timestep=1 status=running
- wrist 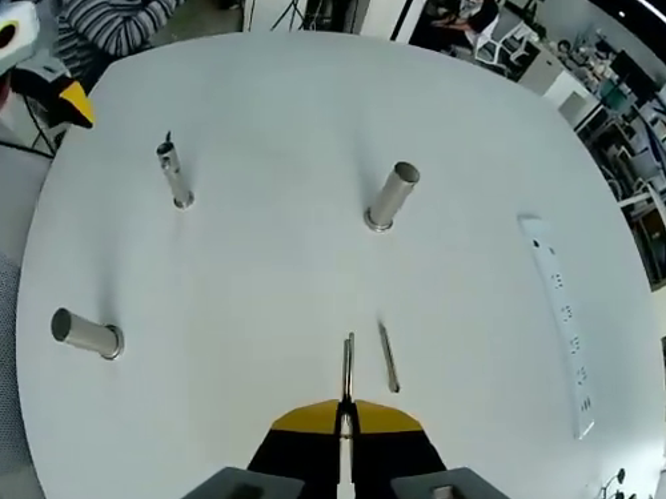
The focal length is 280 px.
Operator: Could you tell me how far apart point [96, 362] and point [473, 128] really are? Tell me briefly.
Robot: Just about 52.8 centimeters.
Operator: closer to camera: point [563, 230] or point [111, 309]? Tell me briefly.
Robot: point [111, 309]
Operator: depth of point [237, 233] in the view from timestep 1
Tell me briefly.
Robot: 21.6 centimeters.
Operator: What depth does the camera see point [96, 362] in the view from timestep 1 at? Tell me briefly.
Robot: Close to 14.6 centimeters.
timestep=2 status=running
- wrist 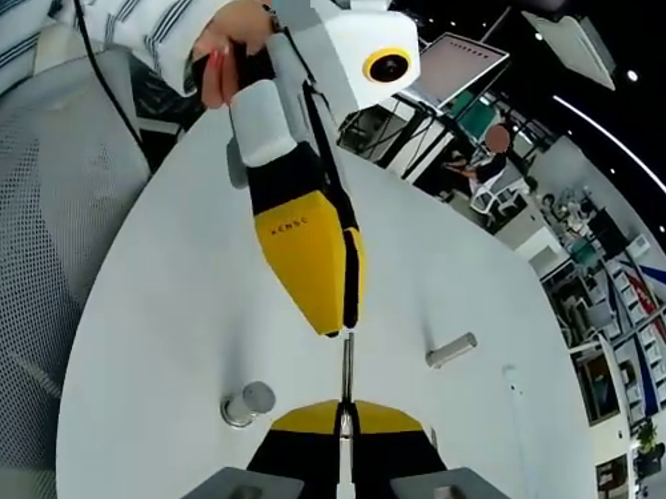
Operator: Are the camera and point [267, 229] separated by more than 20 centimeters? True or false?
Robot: False
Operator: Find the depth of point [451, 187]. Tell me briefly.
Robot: Its depth is about 231.2 centimeters.
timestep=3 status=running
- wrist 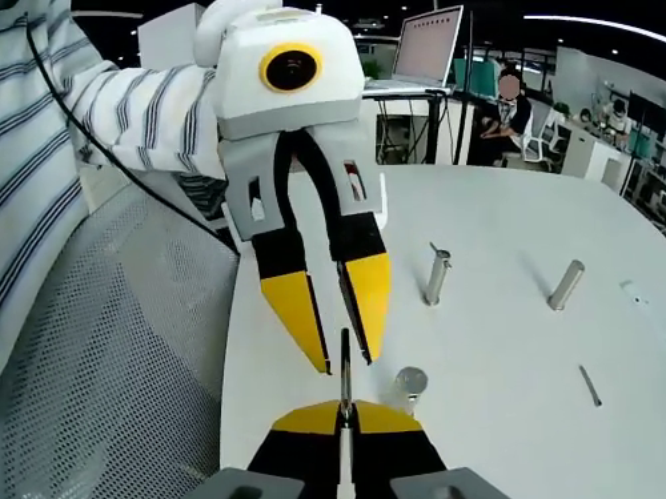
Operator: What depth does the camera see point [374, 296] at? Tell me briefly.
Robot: 12.3 centimeters.
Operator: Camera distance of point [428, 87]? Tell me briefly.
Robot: Looks like 56.4 centimeters.
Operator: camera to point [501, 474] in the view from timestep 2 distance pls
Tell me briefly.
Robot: 24.1 centimeters.
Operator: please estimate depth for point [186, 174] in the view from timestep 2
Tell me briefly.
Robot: Close to 30.8 centimeters.
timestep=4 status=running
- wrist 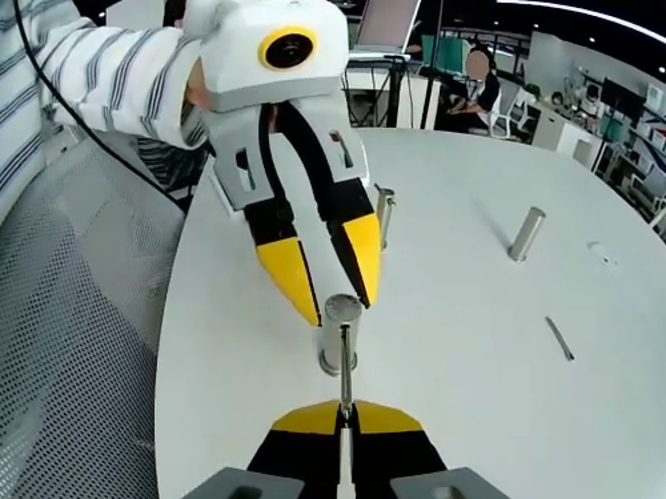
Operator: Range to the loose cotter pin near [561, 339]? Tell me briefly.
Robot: Close to 19.6 centimeters.
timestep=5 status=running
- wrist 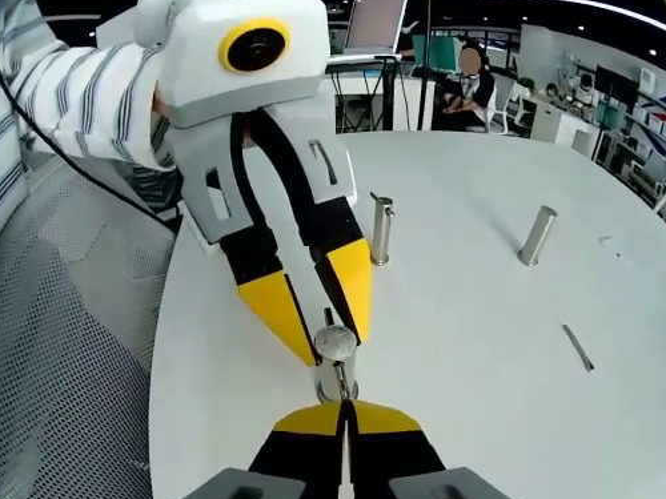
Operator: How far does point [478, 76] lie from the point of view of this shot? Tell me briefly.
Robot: Roughly 175.5 centimeters from the viewpoint.
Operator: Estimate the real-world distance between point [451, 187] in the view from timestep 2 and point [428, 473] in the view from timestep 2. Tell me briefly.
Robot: Just about 255.6 centimeters.
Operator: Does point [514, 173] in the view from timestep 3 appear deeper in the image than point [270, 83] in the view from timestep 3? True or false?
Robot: True
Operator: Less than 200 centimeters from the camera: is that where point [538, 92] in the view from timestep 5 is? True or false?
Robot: False
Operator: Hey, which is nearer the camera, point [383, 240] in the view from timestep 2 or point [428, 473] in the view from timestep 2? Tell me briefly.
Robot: Going with point [428, 473] in the view from timestep 2.
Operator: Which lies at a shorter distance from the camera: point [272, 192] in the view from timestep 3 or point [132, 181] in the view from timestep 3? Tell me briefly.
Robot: Point [272, 192] in the view from timestep 3 is closer.
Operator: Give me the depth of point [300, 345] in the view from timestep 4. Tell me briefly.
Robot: Point [300, 345] in the view from timestep 4 sits about 19.8 centimeters away.
